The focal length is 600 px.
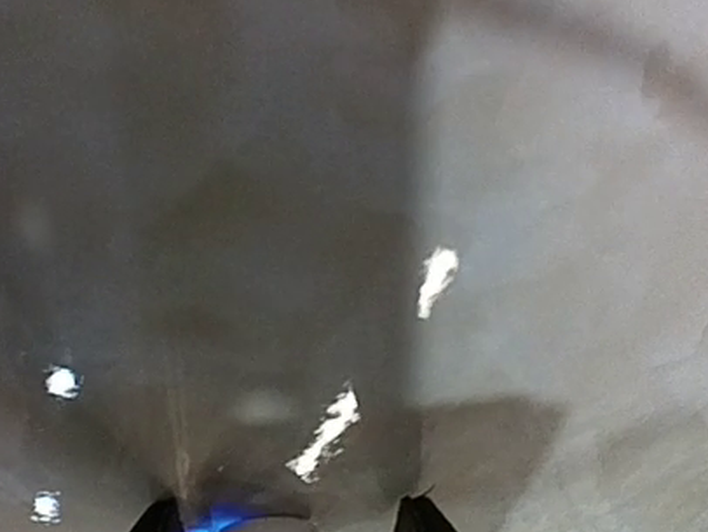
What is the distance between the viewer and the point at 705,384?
0.319ft

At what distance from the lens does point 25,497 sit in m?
0.086

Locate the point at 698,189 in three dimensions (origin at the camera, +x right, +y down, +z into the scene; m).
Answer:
(0.044, -0.009, 0.067)

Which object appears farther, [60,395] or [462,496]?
[462,496]

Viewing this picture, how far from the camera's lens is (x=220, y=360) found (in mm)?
71

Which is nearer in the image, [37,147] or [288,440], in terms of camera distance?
[37,147]

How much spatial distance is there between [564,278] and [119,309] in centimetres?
5.3

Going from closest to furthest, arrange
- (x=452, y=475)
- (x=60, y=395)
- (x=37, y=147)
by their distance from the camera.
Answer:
(x=37, y=147)
(x=60, y=395)
(x=452, y=475)

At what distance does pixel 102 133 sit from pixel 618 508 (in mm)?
135

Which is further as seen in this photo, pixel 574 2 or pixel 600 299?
pixel 600 299

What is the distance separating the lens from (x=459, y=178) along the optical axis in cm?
6.0

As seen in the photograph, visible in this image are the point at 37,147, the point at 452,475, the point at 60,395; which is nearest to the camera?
the point at 37,147

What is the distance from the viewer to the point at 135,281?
61 mm

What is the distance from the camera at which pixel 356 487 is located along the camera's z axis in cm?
9.5

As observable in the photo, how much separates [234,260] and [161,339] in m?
0.015

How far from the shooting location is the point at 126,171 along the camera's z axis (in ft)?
0.173

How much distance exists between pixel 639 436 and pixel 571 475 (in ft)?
0.049

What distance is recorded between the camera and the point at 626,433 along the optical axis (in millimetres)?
101

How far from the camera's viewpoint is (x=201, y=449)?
8.2cm

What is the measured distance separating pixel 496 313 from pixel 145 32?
0.052 metres

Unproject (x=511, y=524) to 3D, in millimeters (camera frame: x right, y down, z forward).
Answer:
(35, 55, 117)

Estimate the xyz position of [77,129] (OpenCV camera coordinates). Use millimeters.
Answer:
(-25, -12, 49)
